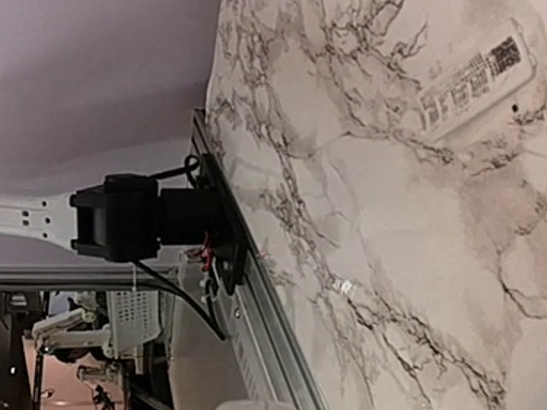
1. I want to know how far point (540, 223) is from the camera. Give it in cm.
approximately 15.0 cm
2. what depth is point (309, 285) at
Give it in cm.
approximately 32.8 cm
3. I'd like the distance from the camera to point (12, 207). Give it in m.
approximately 0.486 m
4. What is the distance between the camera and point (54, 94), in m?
approximately 0.625 m
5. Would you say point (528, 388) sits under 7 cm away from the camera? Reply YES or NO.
NO
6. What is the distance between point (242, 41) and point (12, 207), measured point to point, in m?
approximately 0.299 m
